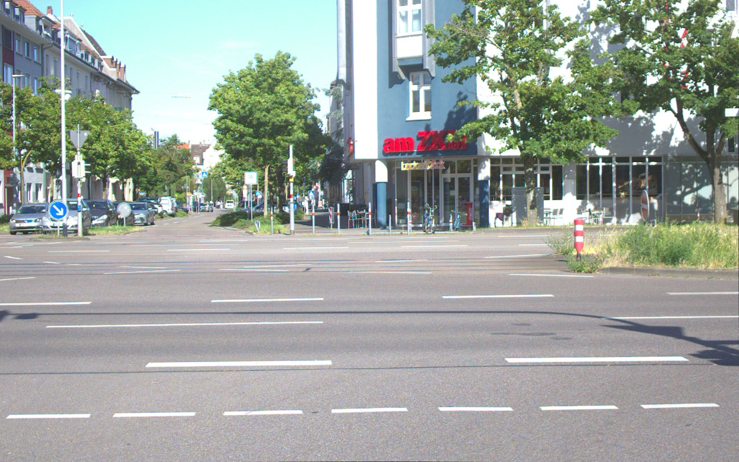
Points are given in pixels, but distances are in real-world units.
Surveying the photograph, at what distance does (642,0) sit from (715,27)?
11.5ft

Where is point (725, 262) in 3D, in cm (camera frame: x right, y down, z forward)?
(549, 55, 2022)

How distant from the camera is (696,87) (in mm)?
50805

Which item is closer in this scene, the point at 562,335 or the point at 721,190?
the point at 562,335

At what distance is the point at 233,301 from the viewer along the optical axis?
56.1 ft

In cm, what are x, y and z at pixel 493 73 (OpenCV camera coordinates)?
(438, -528, 4579)

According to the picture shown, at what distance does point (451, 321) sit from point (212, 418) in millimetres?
6083

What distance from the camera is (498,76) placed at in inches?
1782

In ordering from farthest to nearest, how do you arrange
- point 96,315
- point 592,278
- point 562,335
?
point 592,278 → point 96,315 → point 562,335

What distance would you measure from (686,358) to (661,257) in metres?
9.85

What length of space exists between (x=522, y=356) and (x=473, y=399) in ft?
7.32

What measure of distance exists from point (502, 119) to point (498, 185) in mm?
8672

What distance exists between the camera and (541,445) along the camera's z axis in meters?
7.71

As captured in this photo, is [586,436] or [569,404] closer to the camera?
[586,436]

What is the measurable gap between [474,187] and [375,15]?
10151 millimetres

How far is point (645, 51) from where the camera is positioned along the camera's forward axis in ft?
171

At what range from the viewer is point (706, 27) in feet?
161

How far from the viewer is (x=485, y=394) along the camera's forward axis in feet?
31.2

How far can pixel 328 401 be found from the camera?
30.3ft

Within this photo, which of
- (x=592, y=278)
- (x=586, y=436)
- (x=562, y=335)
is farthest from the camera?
(x=592, y=278)

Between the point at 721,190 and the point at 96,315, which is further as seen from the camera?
the point at 721,190

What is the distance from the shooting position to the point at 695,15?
163 feet

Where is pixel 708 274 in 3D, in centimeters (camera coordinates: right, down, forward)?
(514, 72, 1990)
